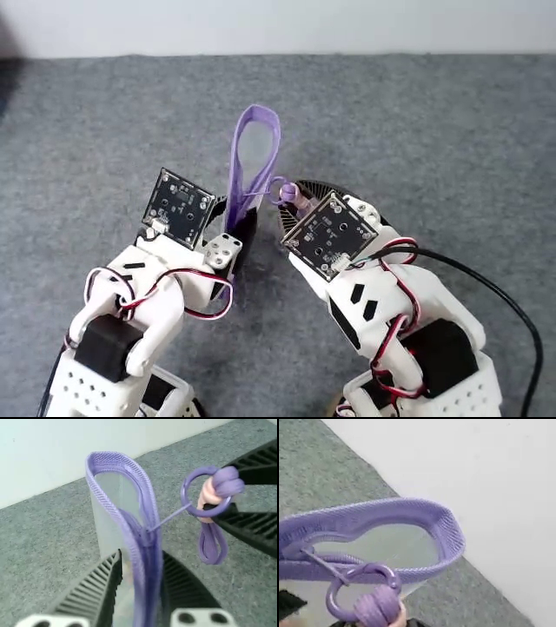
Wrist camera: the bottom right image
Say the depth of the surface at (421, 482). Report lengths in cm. 55
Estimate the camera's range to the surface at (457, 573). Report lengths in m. 0.51
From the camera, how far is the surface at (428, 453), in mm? 533
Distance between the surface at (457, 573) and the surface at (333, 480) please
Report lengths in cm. 22
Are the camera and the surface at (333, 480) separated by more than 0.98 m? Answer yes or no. no
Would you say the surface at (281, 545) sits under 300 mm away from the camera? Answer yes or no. yes
